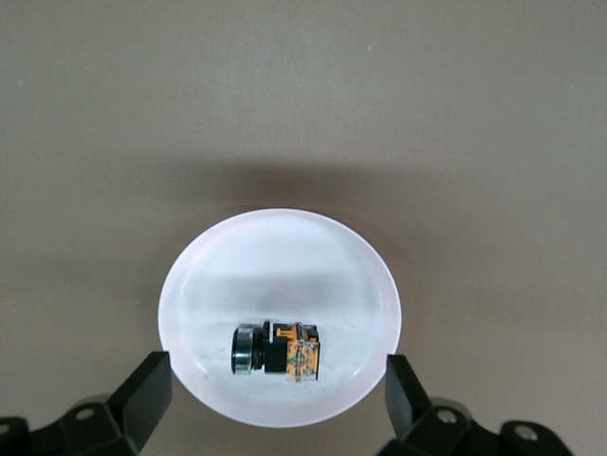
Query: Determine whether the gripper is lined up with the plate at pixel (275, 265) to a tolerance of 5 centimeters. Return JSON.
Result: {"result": true}
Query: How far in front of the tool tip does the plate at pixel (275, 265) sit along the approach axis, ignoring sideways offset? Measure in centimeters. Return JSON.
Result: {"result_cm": 12.3}
